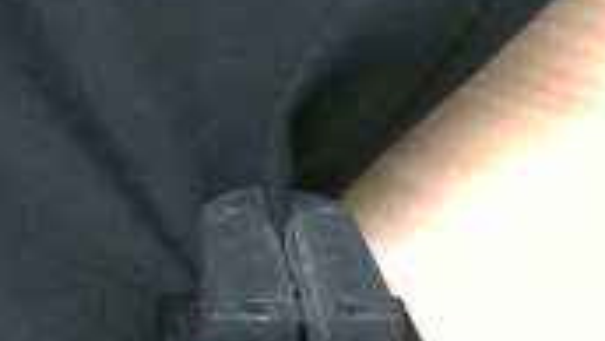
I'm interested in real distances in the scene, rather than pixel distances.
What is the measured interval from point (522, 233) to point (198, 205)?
63 mm

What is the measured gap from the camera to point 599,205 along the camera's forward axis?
153 millimetres

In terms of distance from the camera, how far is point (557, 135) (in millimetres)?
159

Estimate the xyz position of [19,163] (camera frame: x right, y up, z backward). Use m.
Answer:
(-0.057, 0.002, -0.149)

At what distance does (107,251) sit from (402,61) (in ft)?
0.198

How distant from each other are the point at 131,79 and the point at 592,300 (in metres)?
0.096

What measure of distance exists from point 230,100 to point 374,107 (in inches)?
1.10

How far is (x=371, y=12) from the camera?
0.121m

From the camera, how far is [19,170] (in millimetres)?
148

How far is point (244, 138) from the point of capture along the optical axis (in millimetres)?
137

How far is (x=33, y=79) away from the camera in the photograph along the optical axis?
0.158 m

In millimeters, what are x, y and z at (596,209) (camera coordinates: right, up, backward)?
(55, -8, -153)

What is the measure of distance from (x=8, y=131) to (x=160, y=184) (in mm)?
41

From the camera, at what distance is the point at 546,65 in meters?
0.166

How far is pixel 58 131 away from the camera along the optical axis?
0.497 ft

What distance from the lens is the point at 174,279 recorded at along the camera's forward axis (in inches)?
5.05

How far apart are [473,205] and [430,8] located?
45 mm

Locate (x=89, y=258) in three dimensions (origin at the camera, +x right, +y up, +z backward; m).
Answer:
(-0.038, -0.016, -0.133)
